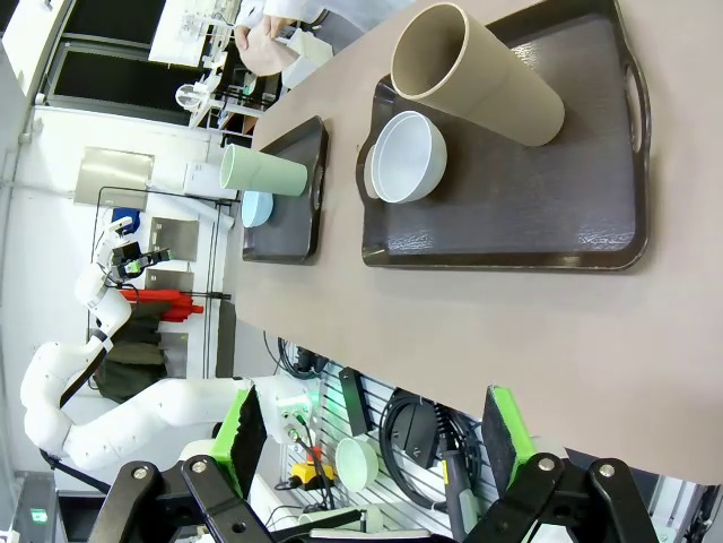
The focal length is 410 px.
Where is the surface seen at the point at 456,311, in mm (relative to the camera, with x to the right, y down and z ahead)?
(103, 35, 460)

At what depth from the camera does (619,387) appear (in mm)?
295

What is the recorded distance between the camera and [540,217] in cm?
37.2

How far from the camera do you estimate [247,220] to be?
921 millimetres

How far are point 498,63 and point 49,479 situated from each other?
4.805 meters

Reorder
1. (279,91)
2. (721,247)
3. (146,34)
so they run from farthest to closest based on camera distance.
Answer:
(146,34) → (279,91) → (721,247)

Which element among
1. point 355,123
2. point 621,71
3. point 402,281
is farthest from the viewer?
point 355,123

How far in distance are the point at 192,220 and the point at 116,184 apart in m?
0.915

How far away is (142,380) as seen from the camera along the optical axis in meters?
3.539

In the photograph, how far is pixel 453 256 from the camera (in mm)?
462

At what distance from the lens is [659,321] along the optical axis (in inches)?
10.70

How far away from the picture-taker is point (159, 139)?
3.669 m

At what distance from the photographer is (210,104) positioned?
2.767 meters

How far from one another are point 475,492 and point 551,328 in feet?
1.194

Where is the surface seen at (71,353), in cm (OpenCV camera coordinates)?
(-72.6, 17.8, 81.4)

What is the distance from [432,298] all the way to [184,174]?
4.057 m

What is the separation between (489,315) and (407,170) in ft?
0.688

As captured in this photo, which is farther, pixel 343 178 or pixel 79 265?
pixel 79 265

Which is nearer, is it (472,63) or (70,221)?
(472,63)

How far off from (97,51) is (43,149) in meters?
1.150

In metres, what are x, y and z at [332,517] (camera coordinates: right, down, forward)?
(-0.062, 0.430, 0.660)

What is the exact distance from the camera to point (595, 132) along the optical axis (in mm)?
320

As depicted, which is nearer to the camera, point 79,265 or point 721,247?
point 721,247
